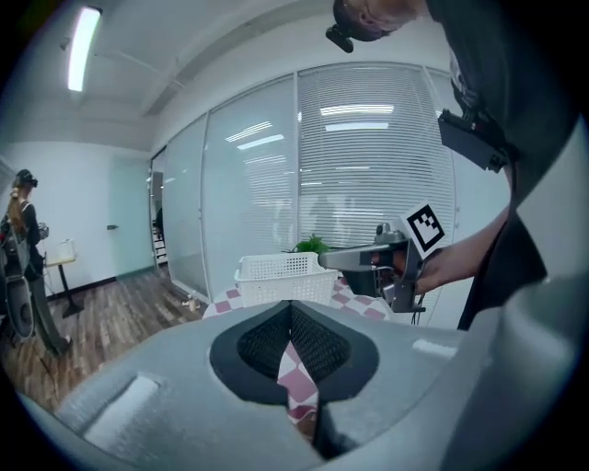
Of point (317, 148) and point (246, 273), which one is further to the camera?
point (317, 148)

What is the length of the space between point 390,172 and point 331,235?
22.54 inches

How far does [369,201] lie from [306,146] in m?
0.581

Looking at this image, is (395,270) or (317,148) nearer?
(395,270)

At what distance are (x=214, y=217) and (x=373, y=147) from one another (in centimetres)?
146.8

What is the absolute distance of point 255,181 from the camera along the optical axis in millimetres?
1069

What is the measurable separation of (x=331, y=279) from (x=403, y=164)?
86.5 cm

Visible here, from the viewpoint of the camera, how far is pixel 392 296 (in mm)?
176

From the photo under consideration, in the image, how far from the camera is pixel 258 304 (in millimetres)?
415

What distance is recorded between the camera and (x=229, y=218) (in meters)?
1.212

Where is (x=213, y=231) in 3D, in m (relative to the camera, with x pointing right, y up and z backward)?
(-0.812, 0.030, -1.311)

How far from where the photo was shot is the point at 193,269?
155.0 centimetres

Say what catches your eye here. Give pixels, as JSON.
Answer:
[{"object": "basket", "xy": [284, 276]}]

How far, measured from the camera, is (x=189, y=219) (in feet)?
4.757

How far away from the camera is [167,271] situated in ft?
7.411

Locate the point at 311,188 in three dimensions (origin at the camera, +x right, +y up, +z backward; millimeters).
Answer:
(126, 321, -932)

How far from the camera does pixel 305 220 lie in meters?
0.979

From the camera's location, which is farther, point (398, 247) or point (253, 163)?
point (253, 163)
